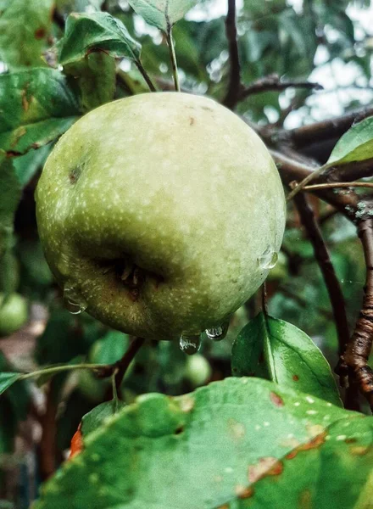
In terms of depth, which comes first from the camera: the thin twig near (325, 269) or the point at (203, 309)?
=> The point at (203, 309) is in front.
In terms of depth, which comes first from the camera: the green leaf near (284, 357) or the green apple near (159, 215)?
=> The green apple is in front.
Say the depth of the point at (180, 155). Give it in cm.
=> The depth is 21.6 cm.
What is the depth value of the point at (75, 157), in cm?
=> I'd say 23.1 cm.
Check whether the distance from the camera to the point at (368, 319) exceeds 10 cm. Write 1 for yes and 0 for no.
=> 1
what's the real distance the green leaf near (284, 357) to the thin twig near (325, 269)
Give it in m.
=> Straight line: 0.080 m.
